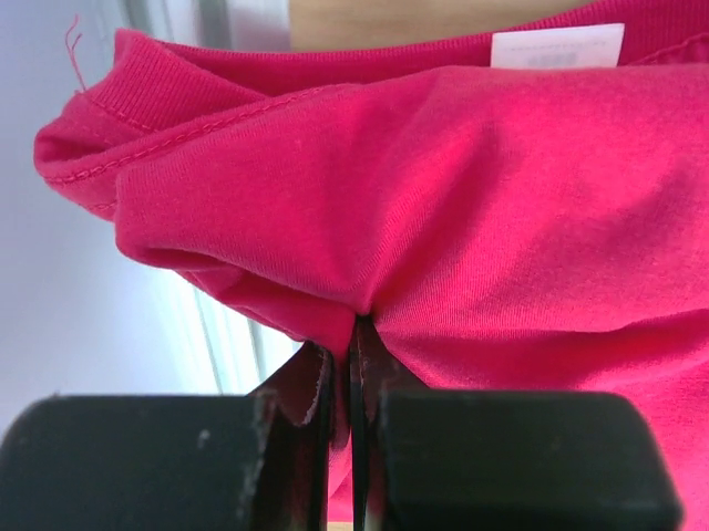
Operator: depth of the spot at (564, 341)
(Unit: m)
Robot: About 0.142 metres.
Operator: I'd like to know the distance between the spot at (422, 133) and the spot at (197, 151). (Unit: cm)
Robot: About 6.2 centimetres.
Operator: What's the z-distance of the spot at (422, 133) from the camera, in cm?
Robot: About 12.0 centimetres.
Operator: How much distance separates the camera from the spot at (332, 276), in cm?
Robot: About 12.5 centimetres.
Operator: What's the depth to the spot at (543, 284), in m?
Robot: About 0.127 metres.
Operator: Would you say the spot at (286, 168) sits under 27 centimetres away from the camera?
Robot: Yes.
